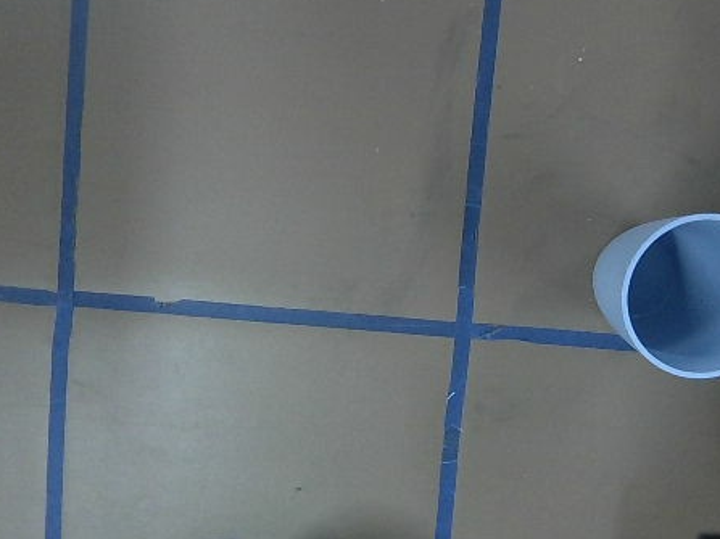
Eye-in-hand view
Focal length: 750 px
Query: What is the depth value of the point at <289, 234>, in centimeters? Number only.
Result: 45.8
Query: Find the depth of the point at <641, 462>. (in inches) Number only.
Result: 18.0
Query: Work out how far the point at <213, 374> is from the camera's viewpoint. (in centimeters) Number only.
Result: 46.8
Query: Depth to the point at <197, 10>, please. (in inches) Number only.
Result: 17.7
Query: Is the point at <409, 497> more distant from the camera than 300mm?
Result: yes
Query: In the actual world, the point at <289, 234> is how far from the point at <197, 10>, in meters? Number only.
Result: 0.141
